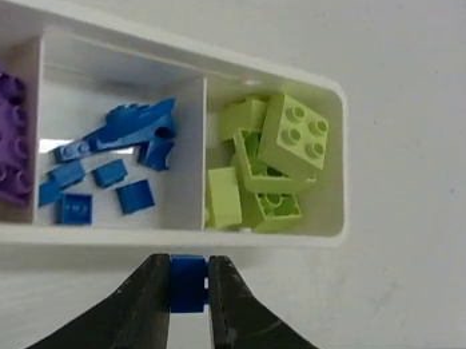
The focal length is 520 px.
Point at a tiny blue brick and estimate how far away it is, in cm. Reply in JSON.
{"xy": [111, 174], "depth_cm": 27.5}
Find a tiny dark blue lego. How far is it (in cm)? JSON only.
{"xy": [188, 272], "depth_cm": 14.7}
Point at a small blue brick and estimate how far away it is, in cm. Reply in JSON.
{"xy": [70, 174], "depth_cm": 26.1}
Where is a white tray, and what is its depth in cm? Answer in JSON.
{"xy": [84, 62], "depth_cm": 25.7}
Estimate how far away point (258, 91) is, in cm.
30.1
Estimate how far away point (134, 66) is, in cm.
26.2
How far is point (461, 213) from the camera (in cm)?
50.3
